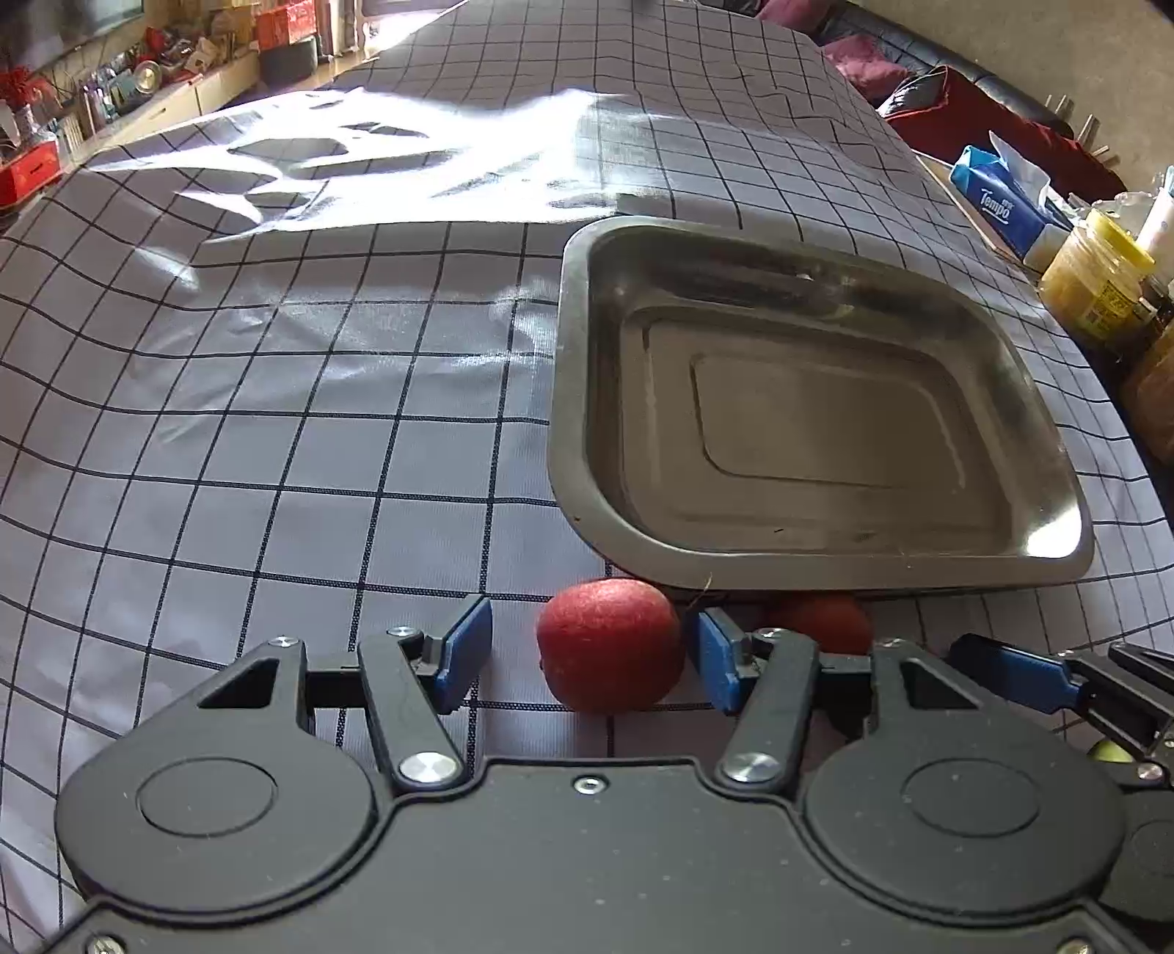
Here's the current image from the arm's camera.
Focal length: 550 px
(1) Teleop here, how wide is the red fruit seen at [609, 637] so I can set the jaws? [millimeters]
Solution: Roughly 37 millimeters.
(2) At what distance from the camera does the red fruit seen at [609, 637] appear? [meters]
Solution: Estimated at 0.134 meters.
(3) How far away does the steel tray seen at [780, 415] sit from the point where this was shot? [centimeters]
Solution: 22.6 centimeters or so.
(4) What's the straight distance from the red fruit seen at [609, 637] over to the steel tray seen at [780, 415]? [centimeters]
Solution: About 13.7 centimeters.
